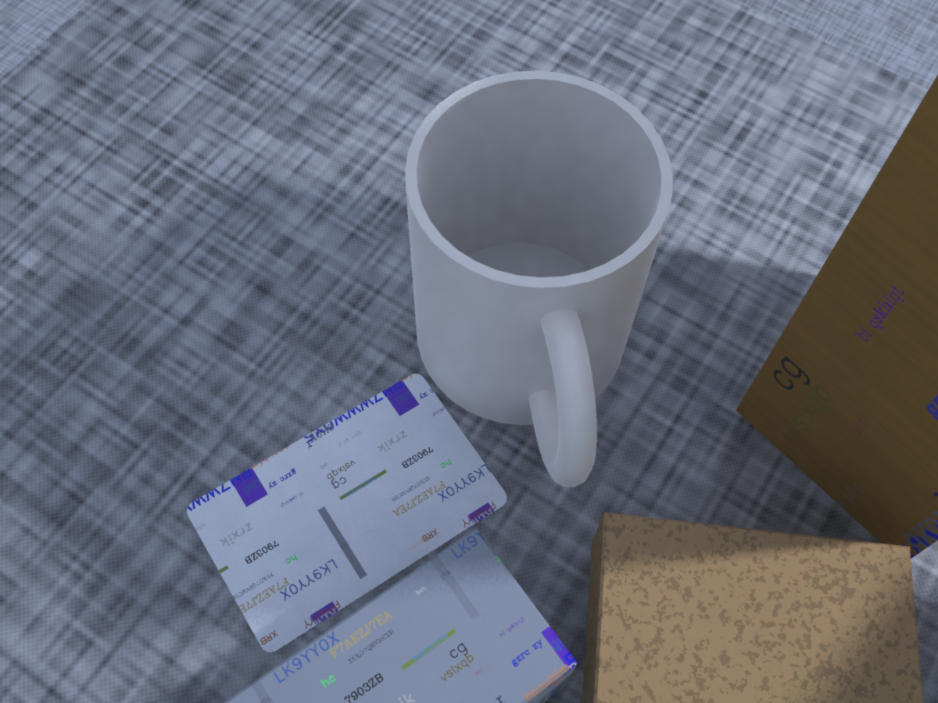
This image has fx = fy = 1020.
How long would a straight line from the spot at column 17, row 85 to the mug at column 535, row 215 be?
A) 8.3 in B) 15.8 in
A
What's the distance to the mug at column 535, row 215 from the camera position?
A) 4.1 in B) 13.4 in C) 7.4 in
B
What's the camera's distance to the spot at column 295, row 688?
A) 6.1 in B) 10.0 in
B
